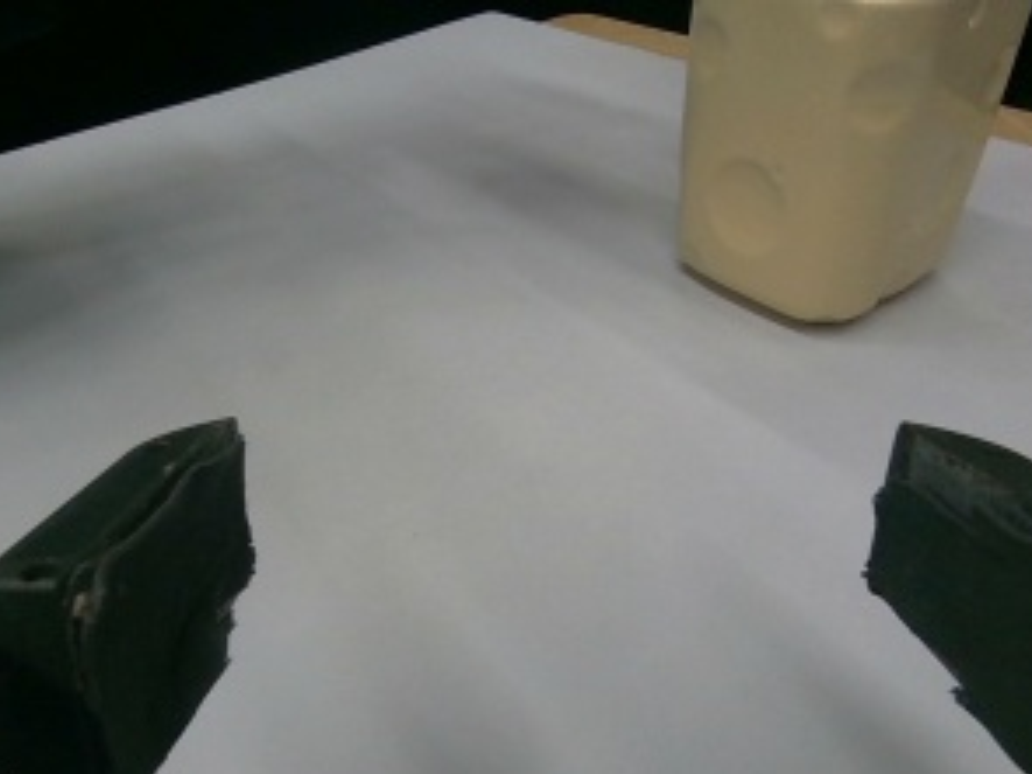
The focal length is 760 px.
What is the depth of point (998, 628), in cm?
7.6
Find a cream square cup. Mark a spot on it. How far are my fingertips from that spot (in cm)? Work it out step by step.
Where the fingertips would meet: pixel (541, 463), depth ≈ 11.2 cm
Cream square cup: pixel (830, 141), depth ≈ 22.6 cm
Forward = object depth - fingertip depth = 22.6 - 11.2 = 11.4 cm
Right of the fingertips ≈ 9.6 cm
Down from the fingertips ≈ -8.9 cm
Distance = sqrt(forward^2 + right^2 + down^2) = sqrt(11.4^2 + 9.6^2 + (-8.9)^2) = 17.4 cm
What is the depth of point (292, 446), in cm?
25.5
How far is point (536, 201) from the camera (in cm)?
37.3
